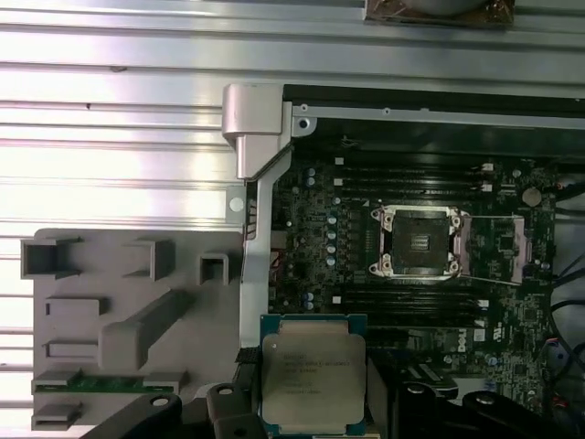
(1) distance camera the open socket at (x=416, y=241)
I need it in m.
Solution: 0.371 meters.
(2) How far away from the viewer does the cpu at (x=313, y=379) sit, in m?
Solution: 0.144 meters.
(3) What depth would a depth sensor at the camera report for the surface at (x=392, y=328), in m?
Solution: 0.374 meters.
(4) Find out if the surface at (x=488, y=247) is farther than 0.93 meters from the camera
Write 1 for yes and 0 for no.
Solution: 0
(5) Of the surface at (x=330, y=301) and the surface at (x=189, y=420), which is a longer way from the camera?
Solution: The surface at (x=330, y=301).
